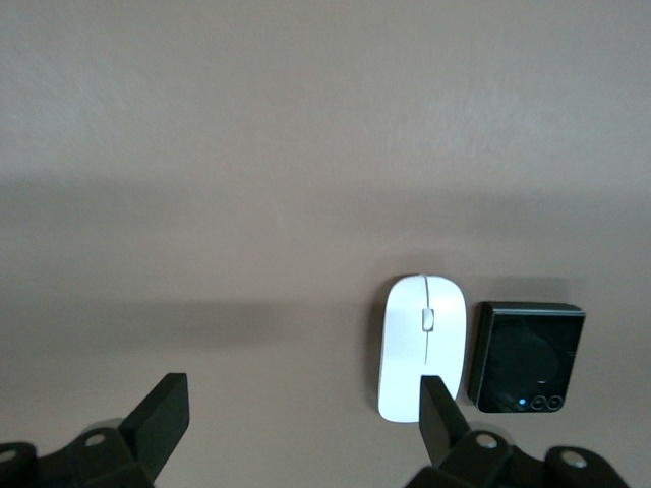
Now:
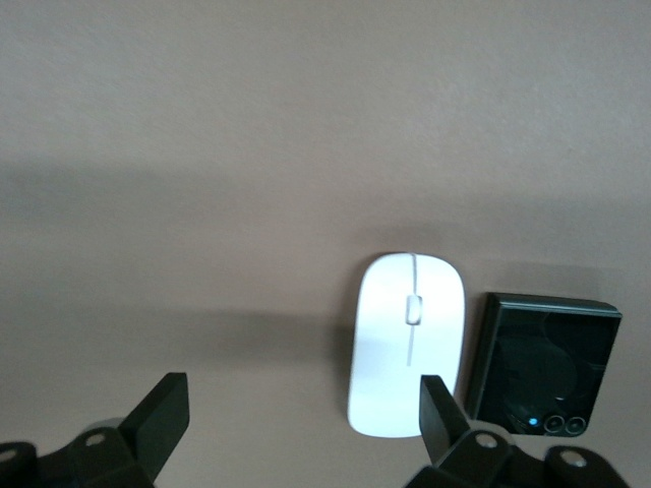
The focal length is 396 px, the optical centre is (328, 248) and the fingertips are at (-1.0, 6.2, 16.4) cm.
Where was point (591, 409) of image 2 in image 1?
[566, 388]
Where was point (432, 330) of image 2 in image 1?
[442, 335]
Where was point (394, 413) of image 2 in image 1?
[415, 401]
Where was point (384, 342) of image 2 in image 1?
[406, 345]
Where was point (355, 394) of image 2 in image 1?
[383, 389]
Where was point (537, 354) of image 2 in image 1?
[524, 347]
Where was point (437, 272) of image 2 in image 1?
[445, 290]
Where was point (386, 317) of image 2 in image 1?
[406, 326]
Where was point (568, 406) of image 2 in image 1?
[548, 387]
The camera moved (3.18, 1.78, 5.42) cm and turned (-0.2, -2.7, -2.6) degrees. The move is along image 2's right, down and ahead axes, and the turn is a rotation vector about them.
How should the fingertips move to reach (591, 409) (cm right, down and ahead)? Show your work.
In image 1: (566, 388)
Lens distortion: small
With the camera's turn undone = (566, 388) rotated by (0.2, 2.7, 2.6) degrees = (585, 402)
Parallax in y = 402 - 409 = -7 px, too small to triangulate
Depth: about 23.3 cm
Right of the camera: about 15.7 cm
Down from the camera: about 9.6 cm
From the fingertips = (right, down, depth) - fingertips = (15.7, 9.6, 23.3) - (-1.0, 6.2, 16.4) = (16.7, 3.4, 6.9) cm
Between the fingers? no
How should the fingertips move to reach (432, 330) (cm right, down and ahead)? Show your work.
In image 1: (442, 335)
Lens distortion: small
With the camera's turn undone = (442, 335) rotated by (0.2, 2.7, 2.6) degrees = (458, 340)
Parallax in x = 458 - 432 = 26 px
Pixels from centre = 458 - 328 = 130 px
Depth = (focal length * move right - pixels from centre * move ahead) / parallax = (396 * 3.18 - 130 * 5.42) / 26 = (1259.28 - 704.6) / 26 = 554.68 / 26 = 21.3 cm
Right of the camera = (x - centre x) * depth / focal length = (432 - 328) * 21.3 / 396 = 5.6 cm
Down from the camera = (y - centre y) * depth / focal length = (330 - 248) * 21.3 / 396 = 4.4 cm
From the fingertips = (right, down, depth) - fingertips = (5.6, 4.4, 21.3) - (-1.0, 6.2, 16.4) = (6.6, -1.8, 4.9) cm
Between the fingers? no
